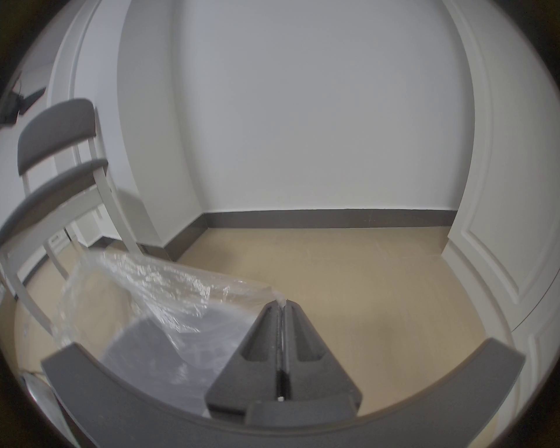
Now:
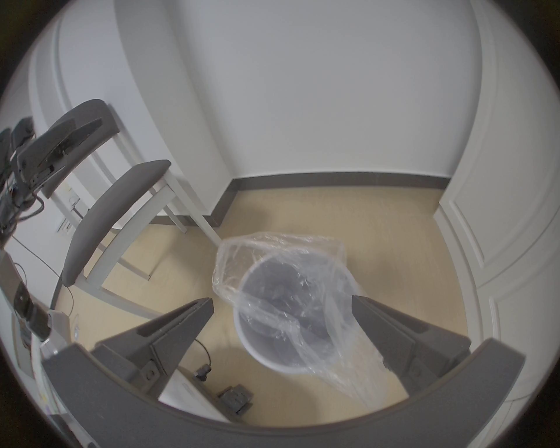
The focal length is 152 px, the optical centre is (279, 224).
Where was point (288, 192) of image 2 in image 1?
[263, 233]
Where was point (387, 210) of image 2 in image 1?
[385, 254]
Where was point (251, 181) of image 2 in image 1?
[223, 217]
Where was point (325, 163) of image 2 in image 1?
[307, 198]
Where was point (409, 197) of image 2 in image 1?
[410, 237]
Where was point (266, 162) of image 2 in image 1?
[240, 195]
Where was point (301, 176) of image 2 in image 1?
[278, 214]
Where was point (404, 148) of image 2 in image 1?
[399, 178]
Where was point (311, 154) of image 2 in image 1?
[290, 187]
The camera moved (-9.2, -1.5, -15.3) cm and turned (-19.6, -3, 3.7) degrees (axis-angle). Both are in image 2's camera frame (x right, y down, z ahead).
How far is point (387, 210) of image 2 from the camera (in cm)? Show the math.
Match in image 1: (385, 254)
Lens distortion: too large to triangulate
Depth by eye ≈ 60.8 cm
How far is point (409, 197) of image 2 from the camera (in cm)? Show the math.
Match in image 1: (410, 237)
Lens distortion: too large to triangulate
Depth by eye ≈ 62.2 cm
